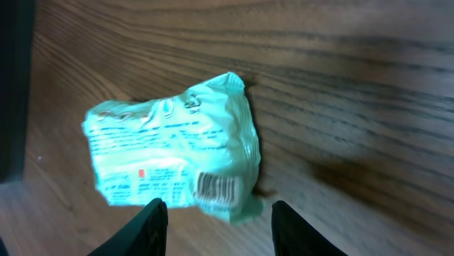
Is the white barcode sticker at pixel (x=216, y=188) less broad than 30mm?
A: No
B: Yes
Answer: B
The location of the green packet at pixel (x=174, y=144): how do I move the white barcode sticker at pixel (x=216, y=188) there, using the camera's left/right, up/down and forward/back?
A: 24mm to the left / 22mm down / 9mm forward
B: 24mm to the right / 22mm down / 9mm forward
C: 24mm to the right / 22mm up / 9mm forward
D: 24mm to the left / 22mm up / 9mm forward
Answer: D
